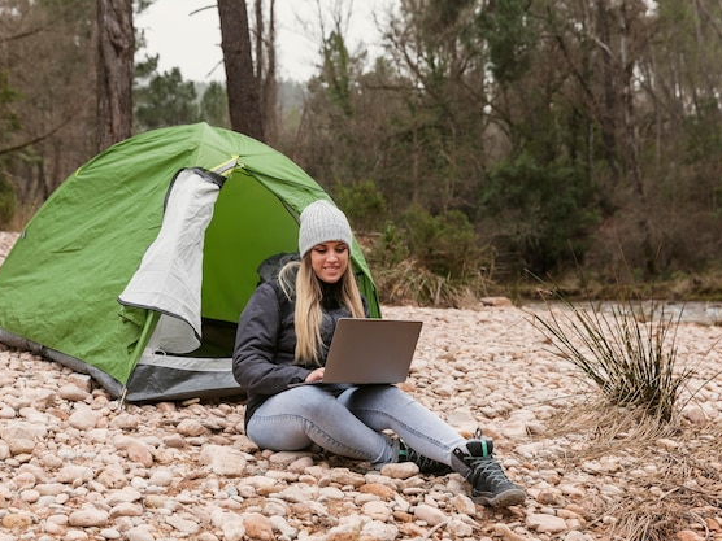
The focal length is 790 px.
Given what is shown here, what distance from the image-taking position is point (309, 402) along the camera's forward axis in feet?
9.83

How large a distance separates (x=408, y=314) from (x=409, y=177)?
1036 centimetres

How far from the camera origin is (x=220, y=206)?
4.90 metres

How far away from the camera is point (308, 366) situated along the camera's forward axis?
324 cm

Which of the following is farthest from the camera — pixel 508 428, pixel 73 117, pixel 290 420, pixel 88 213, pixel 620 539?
pixel 73 117

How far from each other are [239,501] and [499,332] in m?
4.38

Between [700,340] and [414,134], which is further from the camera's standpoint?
[414,134]

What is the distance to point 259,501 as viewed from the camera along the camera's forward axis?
8.85ft

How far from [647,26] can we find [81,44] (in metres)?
14.8

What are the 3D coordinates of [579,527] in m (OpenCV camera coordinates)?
(0.74, 0.87, 2.67)

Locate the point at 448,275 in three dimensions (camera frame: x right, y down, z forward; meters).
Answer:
(1.01, 0.06, 9.09)

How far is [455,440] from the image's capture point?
9.54ft

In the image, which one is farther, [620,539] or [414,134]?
[414,134]

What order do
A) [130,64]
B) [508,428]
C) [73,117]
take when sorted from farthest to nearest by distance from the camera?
1. [73,117]
2. [130,64]
3. [508,428]

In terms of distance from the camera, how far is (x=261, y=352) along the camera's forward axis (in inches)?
125

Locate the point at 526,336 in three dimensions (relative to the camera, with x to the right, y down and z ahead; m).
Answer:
(1.37, 0.55, 6.56)

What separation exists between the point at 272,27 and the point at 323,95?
230 centimetres

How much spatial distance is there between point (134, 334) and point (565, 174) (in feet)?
47.2

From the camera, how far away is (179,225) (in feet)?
13.3

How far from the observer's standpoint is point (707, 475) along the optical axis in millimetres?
3142

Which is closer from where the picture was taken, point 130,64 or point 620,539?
point 620,539

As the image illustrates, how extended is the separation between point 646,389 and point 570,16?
651 inches

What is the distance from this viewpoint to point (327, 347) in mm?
3286
